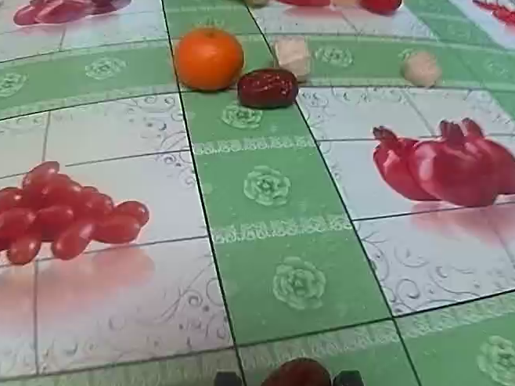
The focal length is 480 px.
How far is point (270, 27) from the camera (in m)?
0.286
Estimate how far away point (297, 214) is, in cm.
19.5
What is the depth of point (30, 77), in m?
0.230
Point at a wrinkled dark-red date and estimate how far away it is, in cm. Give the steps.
Position in the image: (263, 88)
Edge pixels: (237, 88), (297, 88)
Apparent size = 297 - 237 = 60 px
Physical size ≈ 2.9 cm
Distance = focal length × physical size / apparent size = 480 × 2.9 / 60 = 23.2 cm
